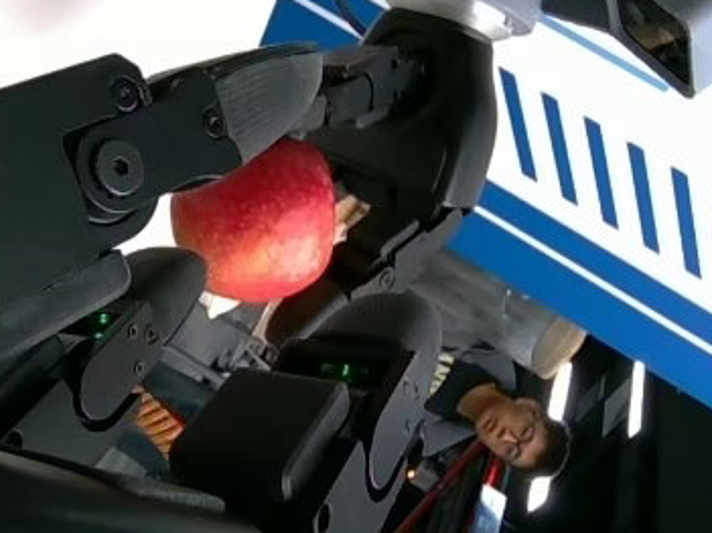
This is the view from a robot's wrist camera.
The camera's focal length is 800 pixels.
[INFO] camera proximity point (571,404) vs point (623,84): point (623,84)
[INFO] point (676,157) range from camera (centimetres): 108.7
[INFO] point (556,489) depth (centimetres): 477.7
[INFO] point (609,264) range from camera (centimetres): 119.5
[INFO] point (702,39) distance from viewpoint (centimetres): 29.4
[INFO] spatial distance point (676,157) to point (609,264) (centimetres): 18.3
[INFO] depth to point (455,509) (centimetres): 480.7
